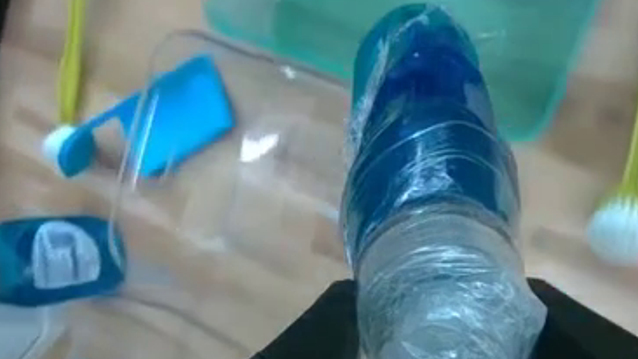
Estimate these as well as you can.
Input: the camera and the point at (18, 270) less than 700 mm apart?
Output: yes
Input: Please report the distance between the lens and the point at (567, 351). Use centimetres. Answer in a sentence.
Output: Along the camera's viewing axis, the point at (567, 351) is 7.5 cm out.
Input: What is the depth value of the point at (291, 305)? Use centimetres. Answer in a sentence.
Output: The z-distance from the camera to the point at (291, 305) is 46.1 cm.
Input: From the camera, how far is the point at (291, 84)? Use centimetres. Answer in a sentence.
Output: Relative to the camera, the point at (291, 84) sits at a depth of 46.5 cm.
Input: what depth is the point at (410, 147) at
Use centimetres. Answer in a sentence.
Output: The z-distance from the camera to the point at (410, 147) is 11.3 cm.
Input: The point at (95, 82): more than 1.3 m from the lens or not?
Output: no
